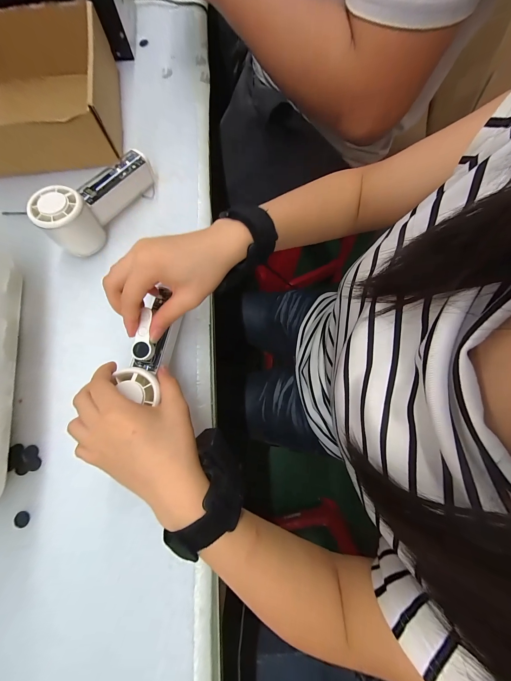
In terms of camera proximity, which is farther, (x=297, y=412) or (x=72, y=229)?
(x=297, y=412)

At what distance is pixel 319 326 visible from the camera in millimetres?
416

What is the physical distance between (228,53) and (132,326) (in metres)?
0.673

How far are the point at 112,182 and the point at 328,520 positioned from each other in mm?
996

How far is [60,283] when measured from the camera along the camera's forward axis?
302mm

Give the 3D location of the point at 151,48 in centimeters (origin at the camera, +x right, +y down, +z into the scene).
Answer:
(-17.1, -48.0, 40.1)

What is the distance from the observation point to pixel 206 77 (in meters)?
0.397

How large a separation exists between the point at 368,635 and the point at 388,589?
4.6 cm

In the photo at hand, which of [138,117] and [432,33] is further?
[138,117]

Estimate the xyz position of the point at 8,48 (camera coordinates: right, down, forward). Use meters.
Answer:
(-0.352, -0.416, 0.348)

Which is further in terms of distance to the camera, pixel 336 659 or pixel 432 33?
pixel 432 33

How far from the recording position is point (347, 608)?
200 millimetres

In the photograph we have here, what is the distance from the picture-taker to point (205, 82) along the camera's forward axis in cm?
39.4

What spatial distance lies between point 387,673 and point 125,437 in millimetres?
251

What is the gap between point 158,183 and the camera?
13.72 inches

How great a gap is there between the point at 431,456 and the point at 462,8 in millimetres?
379

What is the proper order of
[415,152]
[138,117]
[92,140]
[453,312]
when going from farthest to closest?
[138,117] → [92,140] → [415,152] → [453,312]

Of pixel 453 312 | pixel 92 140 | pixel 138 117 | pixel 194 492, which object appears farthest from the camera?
pixel 138 117

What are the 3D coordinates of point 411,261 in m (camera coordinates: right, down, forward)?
(0.107, -0.054, 0.168)

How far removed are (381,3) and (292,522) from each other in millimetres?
1060

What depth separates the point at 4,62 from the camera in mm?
359

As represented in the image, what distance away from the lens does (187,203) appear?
0.340 m

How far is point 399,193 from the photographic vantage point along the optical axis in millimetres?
227
